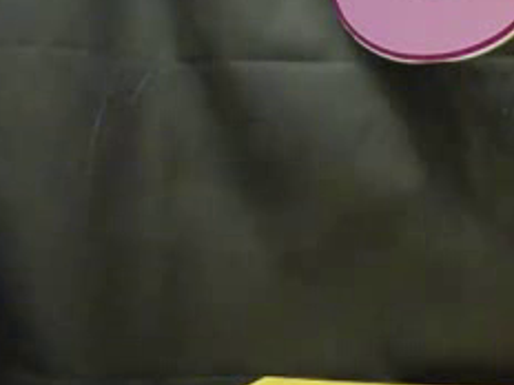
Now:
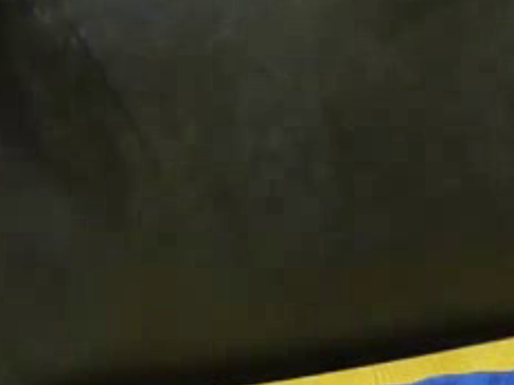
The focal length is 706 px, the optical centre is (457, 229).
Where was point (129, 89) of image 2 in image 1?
out of view
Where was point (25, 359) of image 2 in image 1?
[404, 342]
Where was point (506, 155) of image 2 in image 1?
out of view
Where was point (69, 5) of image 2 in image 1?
out of view
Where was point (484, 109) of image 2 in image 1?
out of view
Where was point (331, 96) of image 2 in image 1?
out of view
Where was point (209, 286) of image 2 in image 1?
out of view
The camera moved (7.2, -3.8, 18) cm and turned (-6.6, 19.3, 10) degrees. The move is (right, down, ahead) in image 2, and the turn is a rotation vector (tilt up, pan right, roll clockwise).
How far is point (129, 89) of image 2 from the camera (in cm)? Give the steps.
Match in image 1: out of view, so can't triangulate
Estimated depth: about 42.4 cm
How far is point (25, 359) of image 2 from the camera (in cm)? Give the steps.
Match in image 1: (404, 342)
Lens distortion: too large to triangulate
Estimated depth: about 46.9 cm
